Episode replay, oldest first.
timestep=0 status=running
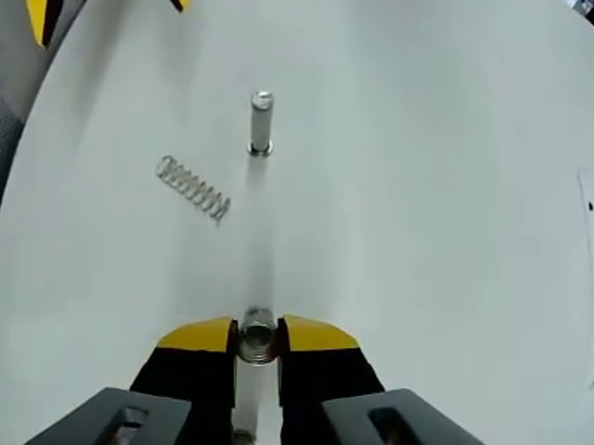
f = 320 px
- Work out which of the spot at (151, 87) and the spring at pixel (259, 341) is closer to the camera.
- the spring at pixel (259, 341)
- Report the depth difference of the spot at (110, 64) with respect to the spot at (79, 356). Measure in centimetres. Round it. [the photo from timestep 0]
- ~5 cm
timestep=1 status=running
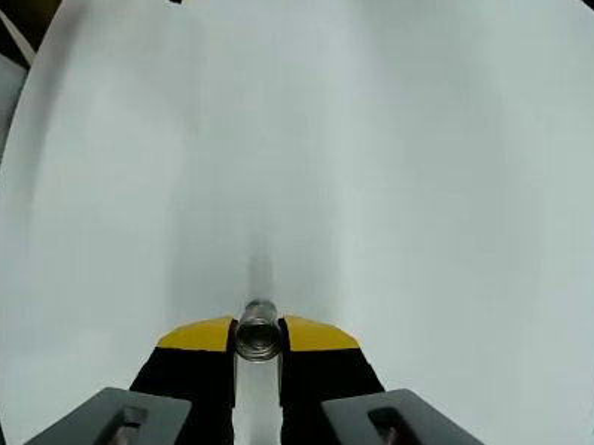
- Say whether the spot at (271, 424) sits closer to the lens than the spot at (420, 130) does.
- yes
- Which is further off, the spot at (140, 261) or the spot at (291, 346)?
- the spot at (140, 261)
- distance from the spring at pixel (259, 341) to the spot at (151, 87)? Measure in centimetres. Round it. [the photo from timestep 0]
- ~20 cm
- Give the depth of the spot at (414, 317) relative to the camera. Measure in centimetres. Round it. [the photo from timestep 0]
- ~19 cm
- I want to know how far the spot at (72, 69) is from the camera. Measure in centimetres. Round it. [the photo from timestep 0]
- ~20 cm
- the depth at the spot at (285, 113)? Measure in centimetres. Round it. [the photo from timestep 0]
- ~21 cm
